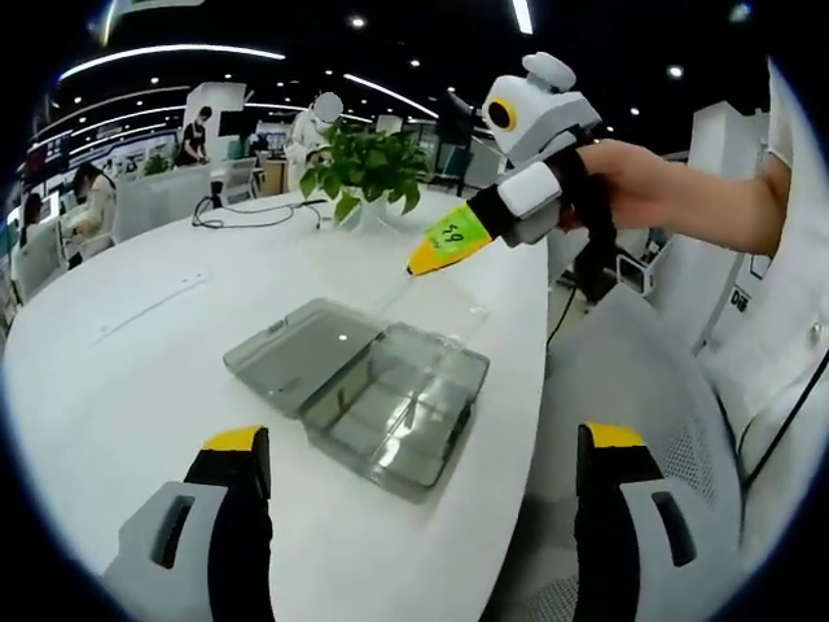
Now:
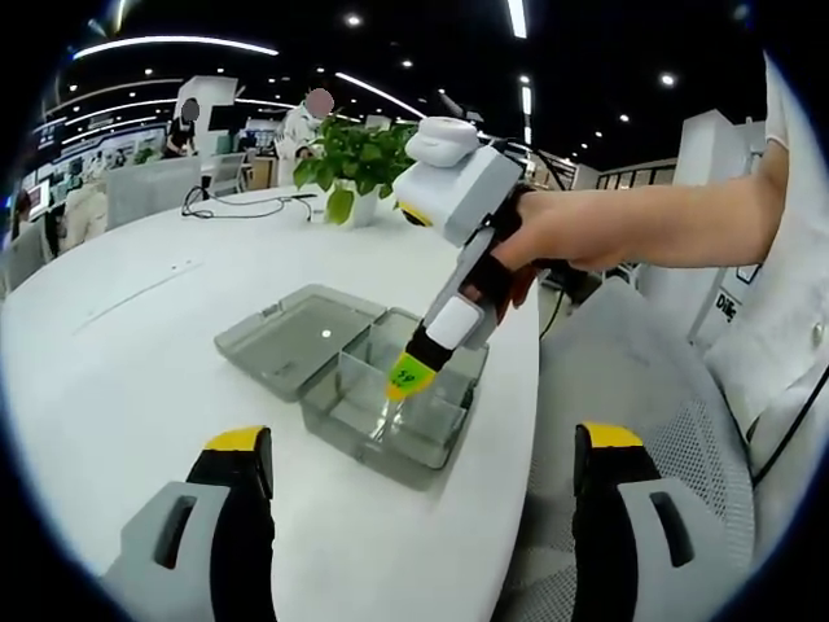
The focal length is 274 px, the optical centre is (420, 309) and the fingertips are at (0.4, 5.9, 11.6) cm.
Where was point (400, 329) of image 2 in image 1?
[402, 344]
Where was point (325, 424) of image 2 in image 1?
[327, 440]
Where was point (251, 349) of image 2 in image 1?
[258, 365]
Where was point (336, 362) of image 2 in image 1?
[338, 378]
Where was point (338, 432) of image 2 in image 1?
[339, 448]
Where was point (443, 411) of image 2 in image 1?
[442, 426]
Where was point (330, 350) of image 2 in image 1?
[334, 366]
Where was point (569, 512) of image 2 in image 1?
[569, 517]
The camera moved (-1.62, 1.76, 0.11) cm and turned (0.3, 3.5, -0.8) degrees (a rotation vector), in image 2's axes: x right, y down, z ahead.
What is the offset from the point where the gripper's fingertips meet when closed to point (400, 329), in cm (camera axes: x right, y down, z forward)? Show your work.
Match in image 1: (402, 344)
Lens distortion: small
With the camera's turn undone = (402, 344) rotated by (-0.3, -3.5, 0.8) degrees = (385, 345)
Shift in y = 345 - 329 = 16 px
Pixels from centre = 345 - 309 = 36 px
Depth = (focal length * move down - pixels from centre * move ahead) / shift = (274 * 1.76 - 36 * 0.11) / 16 = (482.24 - 3.96) / 16 = 478.28 / 16 = 29.9 cm
Right of the camera = (x - centre x) * depth / focal length = (400 - 420) * 29.9 / 274 = -2.2 cm
Down from the camera = (y - centre y) * depth / focal length = (329 - 309) * 29.9 / 274 = 2.2 cm
Offset = (right, down, depth) - fingertips = (-2.2, 2.2, 29.9) - (0.4, 5.9, 11.6) = (-2.6, -3.7, 18.3) cm
If I closed now, would that point be between the fingertips? no
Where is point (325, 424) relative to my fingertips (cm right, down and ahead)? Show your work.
Match in image 1: (327, 440)
Lens distortion: too large to triangulate
Depth by eye ≈ 17.1 cm
Right of the camera ≈ -6.6 cm
Down from the camera ≈ 8.0 cm
Offset = (right, down, depth) - fingertips = (-6.6, 8.0, 17.1) - (0.4, 5.9, 11.6) = (-7.0, 2.1, 5.5) cm
If I closed now, would that point be between the fingertips? no
